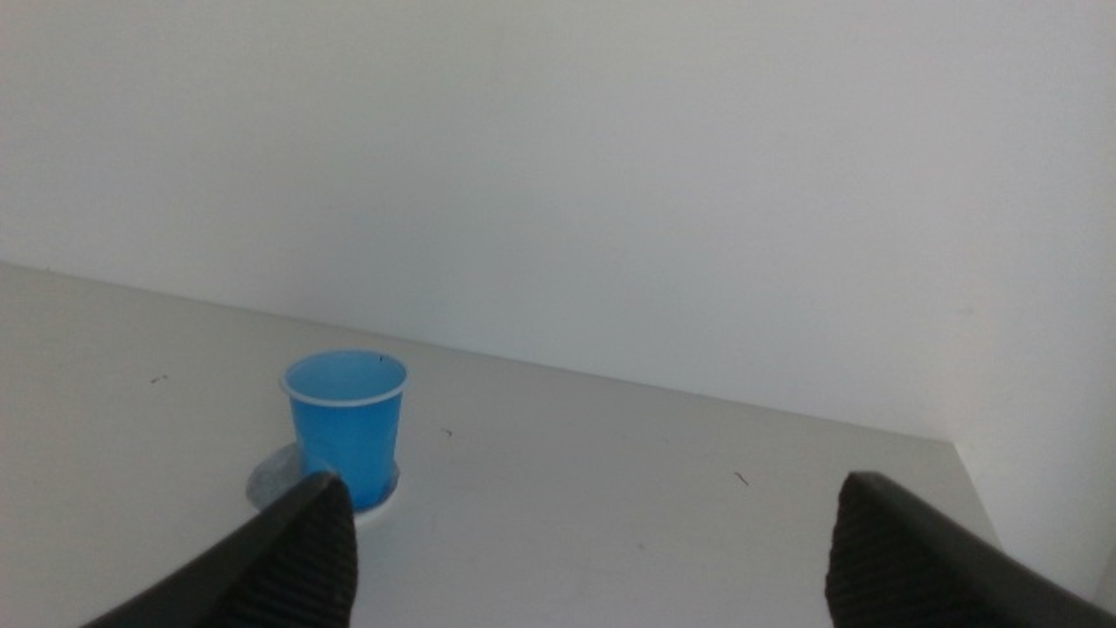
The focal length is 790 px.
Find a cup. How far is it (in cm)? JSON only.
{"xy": [342, 384], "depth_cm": 46.2}
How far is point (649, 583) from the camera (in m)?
0.440
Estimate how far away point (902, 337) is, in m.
0.603
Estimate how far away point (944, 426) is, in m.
0.622
